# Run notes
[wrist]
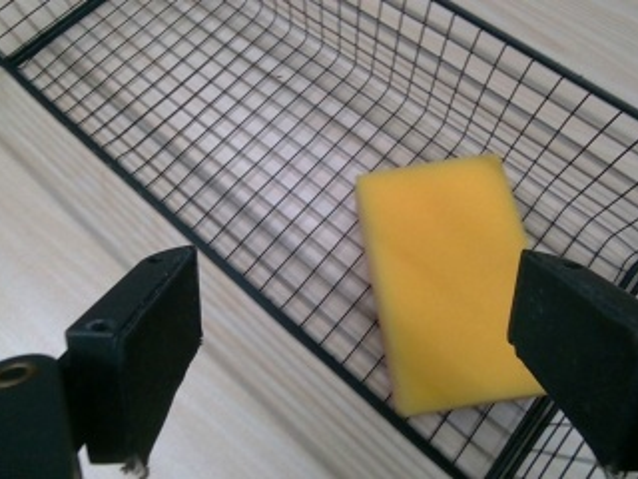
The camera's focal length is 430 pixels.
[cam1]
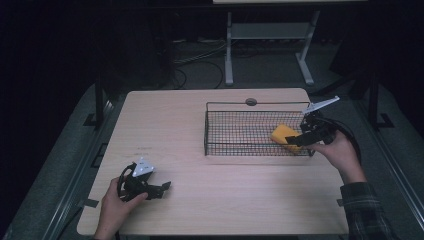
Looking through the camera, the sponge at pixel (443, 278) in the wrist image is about 19 cm away.
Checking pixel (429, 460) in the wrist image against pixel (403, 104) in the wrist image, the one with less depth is pixel (429, 460) in the wrist image.
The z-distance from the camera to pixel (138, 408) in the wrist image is 7 cm.
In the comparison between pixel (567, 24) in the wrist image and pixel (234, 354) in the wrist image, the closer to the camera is pixel (234, 354) in the wrist image.
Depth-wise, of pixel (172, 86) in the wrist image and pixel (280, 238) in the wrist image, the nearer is pixel (280, 238) in the wrist image.
